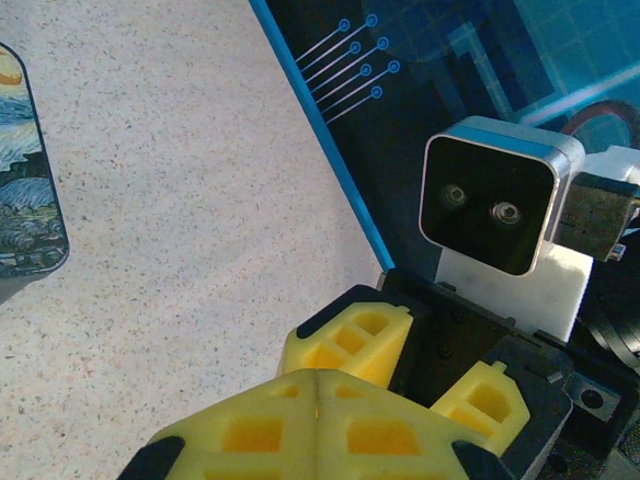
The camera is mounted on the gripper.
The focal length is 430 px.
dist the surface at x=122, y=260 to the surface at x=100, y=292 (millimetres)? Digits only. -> 31
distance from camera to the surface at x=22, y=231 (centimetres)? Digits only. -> 19.6
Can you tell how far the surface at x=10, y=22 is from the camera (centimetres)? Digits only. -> 30.8
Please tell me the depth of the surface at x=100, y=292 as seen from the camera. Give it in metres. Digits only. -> 0.293
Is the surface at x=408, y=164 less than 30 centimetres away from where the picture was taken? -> no
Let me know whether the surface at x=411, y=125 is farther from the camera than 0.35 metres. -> yes
